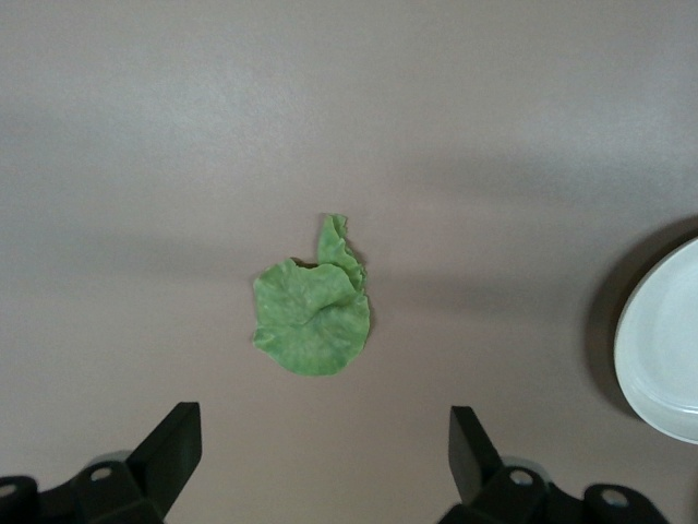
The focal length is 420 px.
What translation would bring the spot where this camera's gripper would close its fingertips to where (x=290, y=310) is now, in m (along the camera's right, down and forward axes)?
(-0.042, -0.025, 0.196)

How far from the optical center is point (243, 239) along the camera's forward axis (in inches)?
14.05

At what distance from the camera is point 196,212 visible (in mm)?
352

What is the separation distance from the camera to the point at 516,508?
9.3 centimetres

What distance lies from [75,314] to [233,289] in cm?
15.3

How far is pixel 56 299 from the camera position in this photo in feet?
1.251

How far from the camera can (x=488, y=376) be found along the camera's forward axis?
1.248 ft

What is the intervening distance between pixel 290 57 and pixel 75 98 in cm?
17.5

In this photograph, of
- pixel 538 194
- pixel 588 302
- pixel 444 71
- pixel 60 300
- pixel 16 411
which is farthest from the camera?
pixel 16 411

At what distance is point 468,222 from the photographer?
34.3cm

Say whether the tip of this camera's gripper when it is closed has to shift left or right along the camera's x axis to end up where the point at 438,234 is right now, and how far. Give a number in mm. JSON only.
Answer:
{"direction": "right", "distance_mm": 81}

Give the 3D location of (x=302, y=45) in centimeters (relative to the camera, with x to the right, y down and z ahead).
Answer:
(-3.7, -16.4, 31.2)

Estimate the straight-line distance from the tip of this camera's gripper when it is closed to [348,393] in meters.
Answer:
0.236

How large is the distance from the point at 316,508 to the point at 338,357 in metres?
0.177

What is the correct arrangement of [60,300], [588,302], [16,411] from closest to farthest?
[588,302] → [60,300] → [16,411]

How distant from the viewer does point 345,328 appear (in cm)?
36.4

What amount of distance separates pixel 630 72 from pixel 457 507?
0.342 metres

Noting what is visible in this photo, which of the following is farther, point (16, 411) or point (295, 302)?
point (16, 411)

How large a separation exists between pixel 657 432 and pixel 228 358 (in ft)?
1.320

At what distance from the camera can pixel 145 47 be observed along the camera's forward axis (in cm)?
31.8

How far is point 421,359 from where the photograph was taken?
1.246 feet

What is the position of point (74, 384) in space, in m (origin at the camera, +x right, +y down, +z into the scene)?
(-0.269, 0.114, 0.405)

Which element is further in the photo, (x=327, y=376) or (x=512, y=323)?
(x=327, y=376)

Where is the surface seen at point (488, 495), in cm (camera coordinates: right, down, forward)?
(3.2, 5.3, 9.8)

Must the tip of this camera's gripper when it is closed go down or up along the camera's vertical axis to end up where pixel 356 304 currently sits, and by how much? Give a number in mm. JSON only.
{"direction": "up", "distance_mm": 31}

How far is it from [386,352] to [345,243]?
0.107 meters

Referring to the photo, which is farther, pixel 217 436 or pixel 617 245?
pixel 217 436
